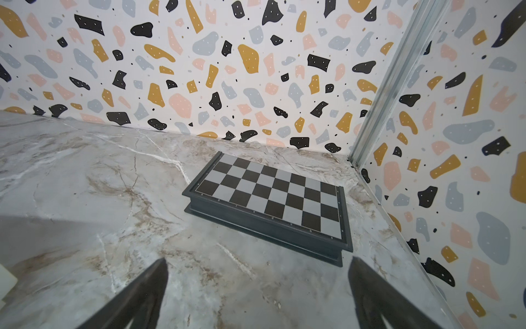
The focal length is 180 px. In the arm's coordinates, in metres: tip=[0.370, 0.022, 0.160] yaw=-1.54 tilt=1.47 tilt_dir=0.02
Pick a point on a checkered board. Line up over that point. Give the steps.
Checkered board: at (273, 196)
Going straight down, the gripper lands: below the picture
Offset right in the picture: about 0.033 m
Offset up in the picture: about 0.171 m
Picture right, in the arm's axes = (cos(yaw), sin(yaw)) = (cos(-1.54), sin(-1.54)) = (0.031, -1.000)
Picture up, in the arm's axes = (-sin(yaw), cos(yaw)) = (1.000, 0.031)
Move = offset right * picture right + offset up * picture up = 0.033 * (0.031, -1.000) + 0.171 * (1.000, 0.031) = (0.172, -0.028) m
Goal = tip + move = (0.370, 0.022) + (0.172, -0.028) = (0.542, -0.006) m
Distance to move = sqrt(0.172^2 + (-0.028)^2) = 0.174 m
Lined up already (within 0.02 m)? 0.174 >= 0.02, so no
